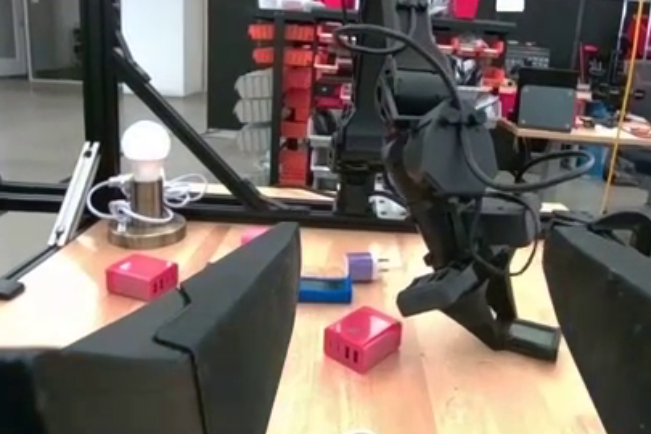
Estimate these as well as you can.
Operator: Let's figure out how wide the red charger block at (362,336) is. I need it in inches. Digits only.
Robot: 2.4
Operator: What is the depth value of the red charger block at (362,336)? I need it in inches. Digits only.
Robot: 17.4
